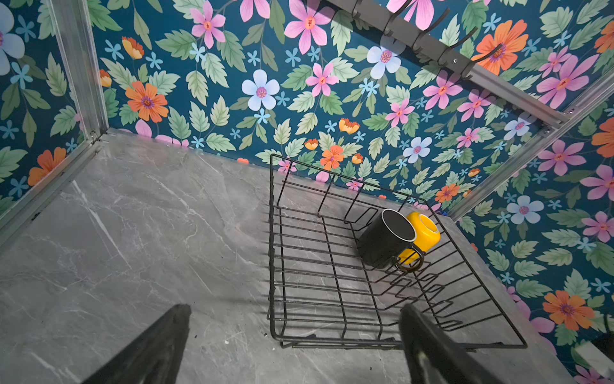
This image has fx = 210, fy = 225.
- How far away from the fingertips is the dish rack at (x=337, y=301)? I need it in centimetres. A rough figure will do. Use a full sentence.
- The Euclidean distance from the gripper fingertips to the dish rack at (x=337, y=301) is 36 centimetres.
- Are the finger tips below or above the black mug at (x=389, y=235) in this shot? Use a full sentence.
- The finger tips appear below the black mug at (x=389, y=235) in the shot.
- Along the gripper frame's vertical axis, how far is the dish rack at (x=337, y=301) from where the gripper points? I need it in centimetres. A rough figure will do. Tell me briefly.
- The gripper should go 27 centimetres down.
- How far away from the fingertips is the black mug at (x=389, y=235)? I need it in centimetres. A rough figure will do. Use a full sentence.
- The Euclidean distance from the gripper fingertips to the black mug at (x=389, y=235) is 38 centimetres.
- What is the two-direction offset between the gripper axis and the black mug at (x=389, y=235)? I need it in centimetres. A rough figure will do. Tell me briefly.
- The gripper should go 19 centimetres right and 17 centimetres down.
